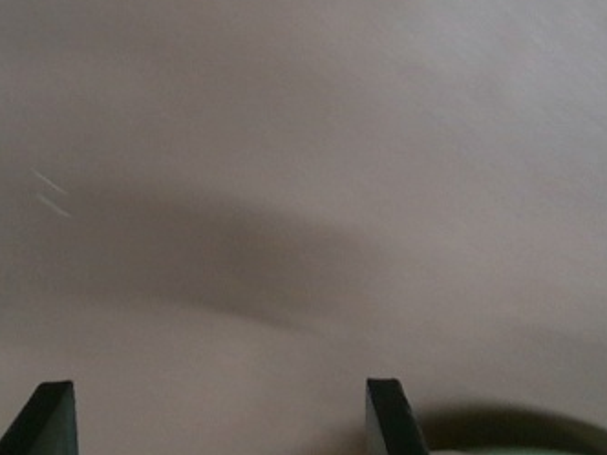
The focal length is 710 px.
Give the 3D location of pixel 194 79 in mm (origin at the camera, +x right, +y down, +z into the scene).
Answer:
(-31, -42, 198)

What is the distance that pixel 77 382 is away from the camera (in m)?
0.226

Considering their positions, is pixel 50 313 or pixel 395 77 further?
pixel 50 313

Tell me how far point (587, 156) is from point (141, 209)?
0.130 metres

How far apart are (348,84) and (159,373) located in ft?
0.350

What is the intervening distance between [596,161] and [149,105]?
0.129 meters

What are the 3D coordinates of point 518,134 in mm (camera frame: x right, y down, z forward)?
(61, -27, 203)

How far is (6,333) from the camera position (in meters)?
0.221

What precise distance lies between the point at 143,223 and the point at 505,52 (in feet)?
0.379

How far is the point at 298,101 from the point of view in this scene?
0.200 m

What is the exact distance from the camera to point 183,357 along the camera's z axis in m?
0.223

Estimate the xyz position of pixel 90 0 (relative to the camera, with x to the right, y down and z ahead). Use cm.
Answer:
(-6.0, -6.4, 19.1)

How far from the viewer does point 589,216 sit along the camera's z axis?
210 millimetres

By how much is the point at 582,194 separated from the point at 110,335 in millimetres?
147

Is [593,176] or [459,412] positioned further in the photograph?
[459,412]

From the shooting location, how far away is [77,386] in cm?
22.6

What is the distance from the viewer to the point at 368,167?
20.6 cm

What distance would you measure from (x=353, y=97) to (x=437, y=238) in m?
0.049

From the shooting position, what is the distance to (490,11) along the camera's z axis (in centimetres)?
19.3

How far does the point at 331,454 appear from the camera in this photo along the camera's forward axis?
0.232 metres

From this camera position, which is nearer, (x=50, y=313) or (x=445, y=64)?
(x=445, y=64)
